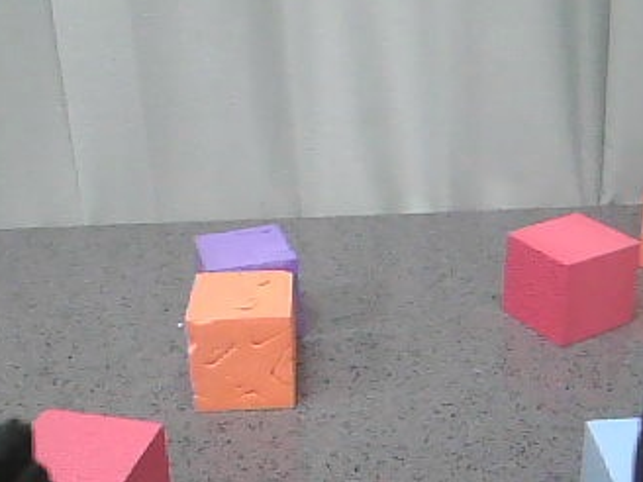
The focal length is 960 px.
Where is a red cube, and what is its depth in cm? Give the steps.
Position in the image: (569, 289)
Edge pixels: (504, 279), (636, 279)
Size in pixels = 636 - 504 = 132 px
Actual size ≈ 8.5 cm
Distance = focal length · actual size / size in pixels = 960 · 8.5 / 132 = 61.8 cm
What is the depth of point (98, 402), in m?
0.584
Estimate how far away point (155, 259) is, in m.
0.763
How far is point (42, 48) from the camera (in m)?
0.767
